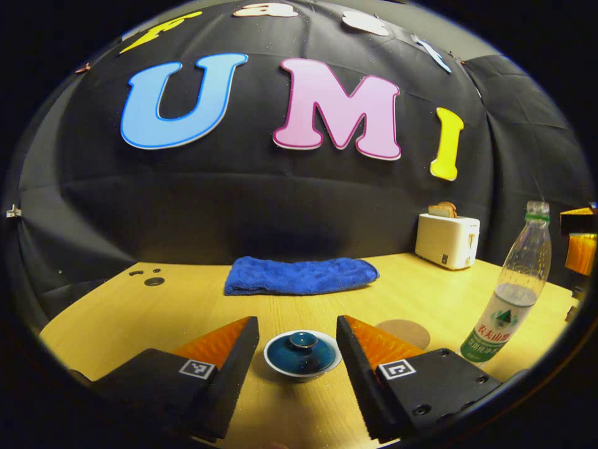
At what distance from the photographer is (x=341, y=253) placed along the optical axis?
53.5 cm

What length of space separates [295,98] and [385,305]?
1.688 ft

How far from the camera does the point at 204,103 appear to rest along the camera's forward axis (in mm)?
313

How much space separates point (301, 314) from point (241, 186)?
0.316 meters

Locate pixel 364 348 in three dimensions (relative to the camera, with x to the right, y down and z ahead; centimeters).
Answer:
(3.8, 8.0, 8.7)

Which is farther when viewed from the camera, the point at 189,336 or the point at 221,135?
the point at 221,135

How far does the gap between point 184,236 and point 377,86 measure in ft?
2.244

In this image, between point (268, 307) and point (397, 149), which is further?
point (397, 149)

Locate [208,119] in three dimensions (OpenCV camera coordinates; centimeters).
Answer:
(-18.7, -25.2, 32.9)

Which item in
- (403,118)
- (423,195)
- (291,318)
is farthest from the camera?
(423,195)

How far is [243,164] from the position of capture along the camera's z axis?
0.393 meters

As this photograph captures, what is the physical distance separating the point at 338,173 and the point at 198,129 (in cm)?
33.7

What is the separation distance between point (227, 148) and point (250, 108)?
0.373 feet

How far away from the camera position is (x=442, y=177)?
1.642ft

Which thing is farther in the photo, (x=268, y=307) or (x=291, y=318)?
(x=268, y=307)

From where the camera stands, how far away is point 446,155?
0.474 m

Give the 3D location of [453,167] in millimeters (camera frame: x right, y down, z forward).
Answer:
(530, -221, 492)

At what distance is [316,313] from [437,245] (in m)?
0.431

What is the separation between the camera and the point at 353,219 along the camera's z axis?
19.70 inches

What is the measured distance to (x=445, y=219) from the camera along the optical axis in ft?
1.434

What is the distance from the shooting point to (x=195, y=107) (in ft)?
1.016

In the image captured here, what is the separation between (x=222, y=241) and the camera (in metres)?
0.462

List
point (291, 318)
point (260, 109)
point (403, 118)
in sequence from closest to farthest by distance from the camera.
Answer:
point (291, 318), point (260, 109), point (403, 118)
